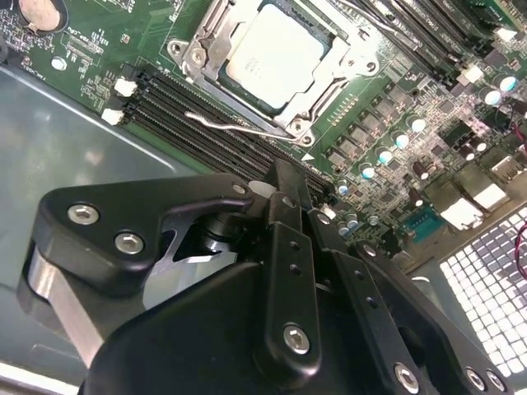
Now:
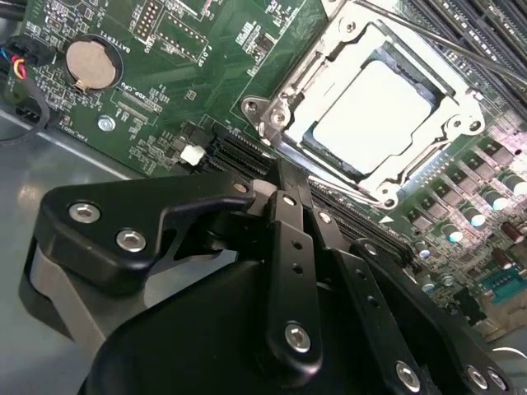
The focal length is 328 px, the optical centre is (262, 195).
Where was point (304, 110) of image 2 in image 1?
[216, 50]
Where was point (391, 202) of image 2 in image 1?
[308, 139]
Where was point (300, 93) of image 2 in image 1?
[211, 34]
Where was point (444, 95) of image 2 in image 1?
[335, 36]
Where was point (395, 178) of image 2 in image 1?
[306, 115]
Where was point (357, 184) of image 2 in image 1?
[273, 120]
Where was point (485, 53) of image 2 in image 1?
[369, 1]
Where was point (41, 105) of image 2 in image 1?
[1, 44]
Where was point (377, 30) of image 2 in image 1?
out of view
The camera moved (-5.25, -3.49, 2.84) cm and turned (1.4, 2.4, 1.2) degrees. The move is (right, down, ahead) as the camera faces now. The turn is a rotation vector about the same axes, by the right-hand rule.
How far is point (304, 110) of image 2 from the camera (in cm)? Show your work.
In image 1: (216, 50)
Lens distortion: small
Without the rotation = (216, 50) rotated by (-1.4, -2.4, -1.2) degrees = (200, 60)
Disparity in x = 200 - 304 = -104 px
Pixels from centre = 200 - 262 = -62 px
Depth = (focal length * move right - pixels from centre * move ahead) / disparity = (328 * (-5.25) - (-62) * 2.84) / (-104) = (-1722 - (-176.08)) / (-104) = -1545.92 / (-104) = 14.9 cm
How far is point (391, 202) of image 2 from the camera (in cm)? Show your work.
In image 1: (308, 139)
Lens distortion: small
Without the rotation = (308, 139) rotated by (-1.4, -2.4, -1.2) degrees = (293, 147)
Disparity in x = 293 - 391 = -98 px
Pixels from centre = 293 - 262 = 31 px
Depth = (focal length * move right - pixels from centre * move ahead) / disparity = (328 * (-5.25) - 31 * 2.84) / (-98) = (-1722 - 88.04) / (-98) = -1810.04 / (-98) = 18.5 cm
